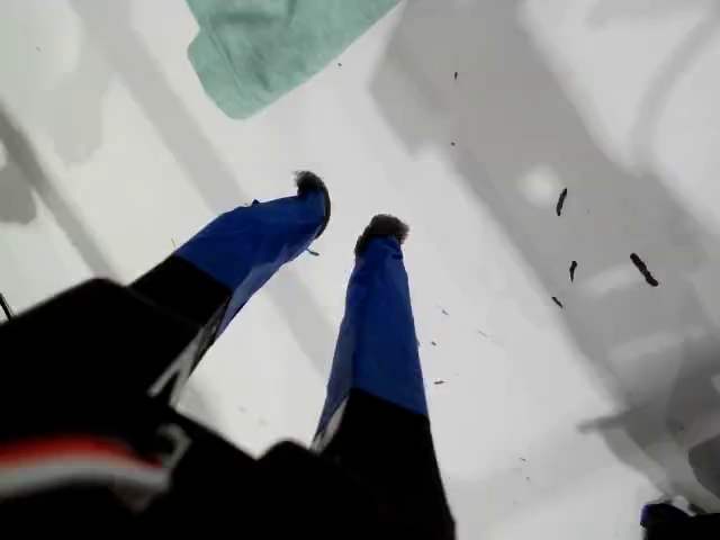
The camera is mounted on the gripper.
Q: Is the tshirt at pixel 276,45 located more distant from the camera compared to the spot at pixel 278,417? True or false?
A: False.
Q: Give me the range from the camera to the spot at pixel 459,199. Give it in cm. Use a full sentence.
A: From the lens, the spot at pixel 459,199 is about 21.6 centimeters away.
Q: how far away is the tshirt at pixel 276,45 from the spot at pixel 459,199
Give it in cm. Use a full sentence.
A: A straight line from the spot at pixel 459,199 to the tshirt at pixel 276,45 would be 9.4 centimeters long.
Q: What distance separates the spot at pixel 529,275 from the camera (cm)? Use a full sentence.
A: Relative to the camera, the spot at pixel 529,275 sits at a depth of 21.7 centimeters.
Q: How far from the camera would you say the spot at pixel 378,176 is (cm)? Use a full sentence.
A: From the lens, the spot at pixel 378,176 is about 22.7 centimeters away.
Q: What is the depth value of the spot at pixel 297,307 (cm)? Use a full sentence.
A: The z-distance from the camera to the spot at pixel 297,307 is 28.7 centimeters.
